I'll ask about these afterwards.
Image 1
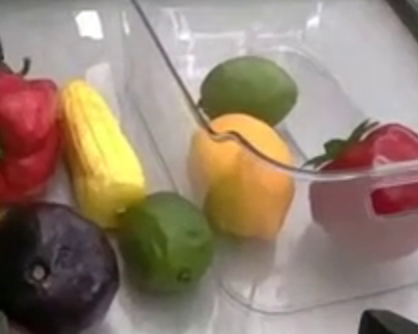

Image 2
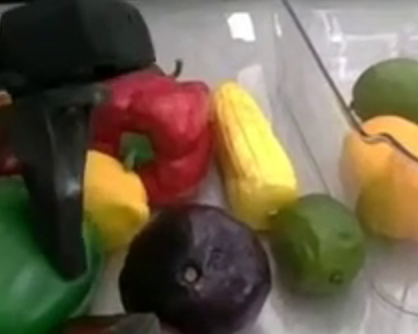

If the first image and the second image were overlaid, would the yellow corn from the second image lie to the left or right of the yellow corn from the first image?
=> Right
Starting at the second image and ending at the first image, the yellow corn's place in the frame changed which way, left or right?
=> Left
